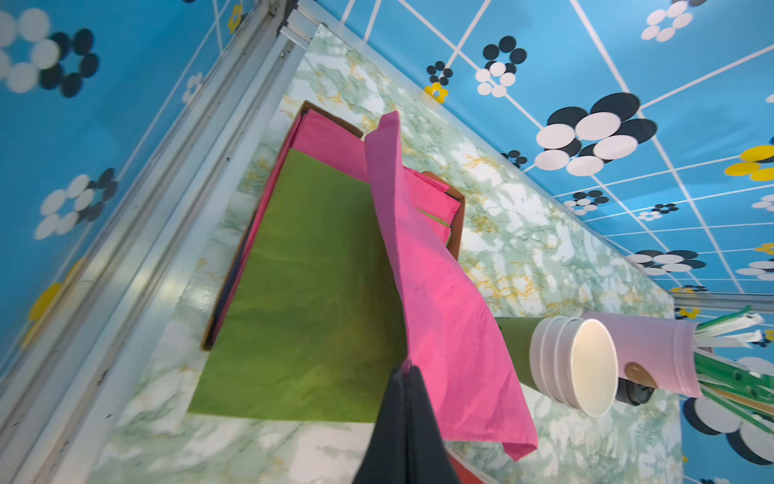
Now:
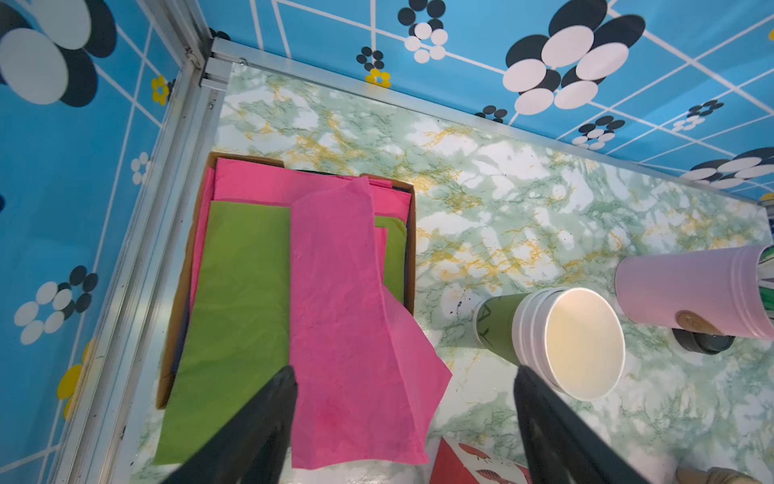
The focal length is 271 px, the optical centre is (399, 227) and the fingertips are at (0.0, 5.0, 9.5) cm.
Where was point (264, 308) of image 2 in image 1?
[322, 271]
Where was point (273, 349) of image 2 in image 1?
[326, 314]
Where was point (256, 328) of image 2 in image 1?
[312, 289]
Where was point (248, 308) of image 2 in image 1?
[306, 267]
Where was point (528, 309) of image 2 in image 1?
[551, 330]
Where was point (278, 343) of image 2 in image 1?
[332, 310]
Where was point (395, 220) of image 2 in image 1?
[443, 222]
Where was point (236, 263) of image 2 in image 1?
[301, 218]
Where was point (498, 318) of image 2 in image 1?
[511, 334]
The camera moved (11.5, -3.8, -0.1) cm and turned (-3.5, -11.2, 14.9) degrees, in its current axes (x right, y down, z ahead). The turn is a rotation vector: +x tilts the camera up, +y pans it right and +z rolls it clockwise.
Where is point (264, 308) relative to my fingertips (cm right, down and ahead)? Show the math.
Same point in image 1: (322, 271)
Lens distortion: small
Corrected for the turn = (322, 271) rotated by (3.5, 11.2, -14.9) degrees = (388, 264)
Shift in x = 388 − 264 = 124 px
Pixels from centre = 388 − 399 = -11 px
Depth = (focal length × move right − pixels from centre × move ahead) ÷ shift = (271 × 11.5 − (-11) × (-0.1)) ÷ 124 = (3116.5 − 1.1) ÷ 124 = 3115.4 ÷ 124 = 25.1 cm
Right of the camera ≈ -12.6 cm
Down from the camera ≈ 7.1 cm
From the fingertips = (right, down, depth) − fingertips = (-12.6, 7.1, 25.1) − (0.0, 5.0, 9.5) = (-12.6, 2.1, 15.6) cm
Between the fingers? no
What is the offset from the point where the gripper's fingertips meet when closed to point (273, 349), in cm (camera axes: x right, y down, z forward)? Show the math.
Same point in image 1: (326, 314)
Lens distortion: small
Corrected for the turn = (326, 314) rotated by (3.5, 11.2, -14.9) degrees = (402, 303)
Shift in x = 402 − 273 = 129 px
Pixels from centre = 402 − 399 = 3 px
Depth = (focal length × move right − pixels from centre × move ahead) ÷ shift = (271 × 11.5 − 3 × (-0.1)) ÷ 129 = (3116.5 − (-0.3)) ÷ 129 = 3116.8 ÷ 129 = 24.2 cm
Right of the camera ≈ -11.3 cm
Down from the camera ≈ 10.2 cm
From the fingertips = (right, down, depth) − fingertips = (-11.3, 10.2, 24.2) − (0.0, 5.0, 9.5) = (-11.3, 5.2, 14.7) cm
Between the fingers? no
